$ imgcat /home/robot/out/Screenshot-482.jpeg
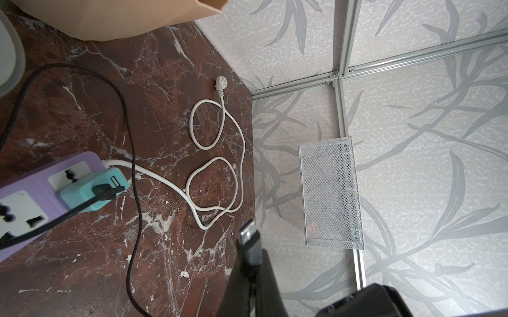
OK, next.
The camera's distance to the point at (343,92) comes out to 72 cm.
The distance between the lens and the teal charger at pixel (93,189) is 16 cm.
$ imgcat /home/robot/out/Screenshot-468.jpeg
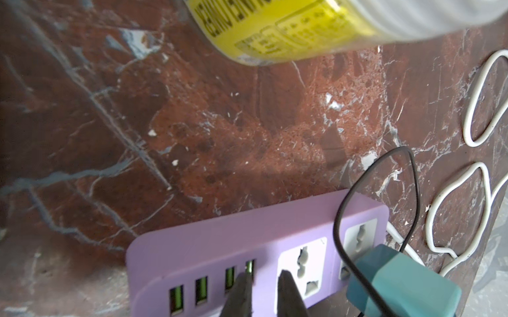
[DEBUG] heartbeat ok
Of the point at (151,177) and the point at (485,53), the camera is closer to the point at (151,177).
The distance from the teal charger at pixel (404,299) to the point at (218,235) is 9 cm.
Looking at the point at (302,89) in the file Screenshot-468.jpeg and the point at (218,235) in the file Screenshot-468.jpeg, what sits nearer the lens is the point at (218,235) in the file Screenshot-468.jpeg.
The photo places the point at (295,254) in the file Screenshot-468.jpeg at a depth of 11 cm.
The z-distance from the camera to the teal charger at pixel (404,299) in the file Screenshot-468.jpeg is 11 cm.
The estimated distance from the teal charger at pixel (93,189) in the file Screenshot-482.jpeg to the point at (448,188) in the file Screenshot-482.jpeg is 89 cm.
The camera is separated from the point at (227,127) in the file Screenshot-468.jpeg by 11 cm.
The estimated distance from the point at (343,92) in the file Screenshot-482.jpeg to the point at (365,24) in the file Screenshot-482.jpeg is 23 cm.
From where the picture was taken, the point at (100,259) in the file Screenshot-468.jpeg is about 10 cm away.
